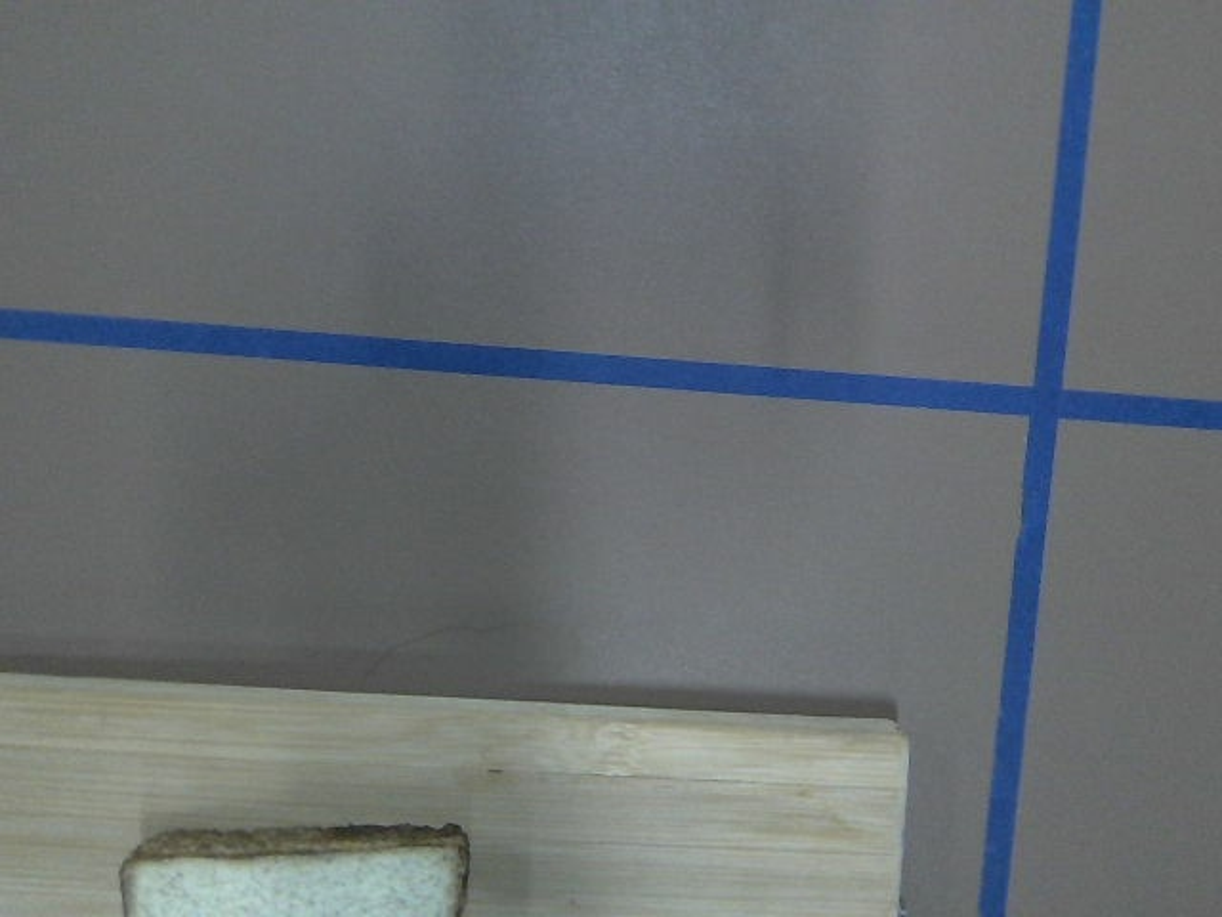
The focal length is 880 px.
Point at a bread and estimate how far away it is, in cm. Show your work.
Pixel: (363, 870)
Edge pixels: (121, 871), (466, 871)
Size in pixels = 466 - 121 = 345 px
Physical size ≈ 10.7 cm
Distance from the camera = focal length × physical size / size in pixels = 880 × 10.7 / 345 = 27.3 cm
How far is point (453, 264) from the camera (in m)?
0.299
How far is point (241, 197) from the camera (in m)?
0.297
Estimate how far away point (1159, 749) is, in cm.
31.3
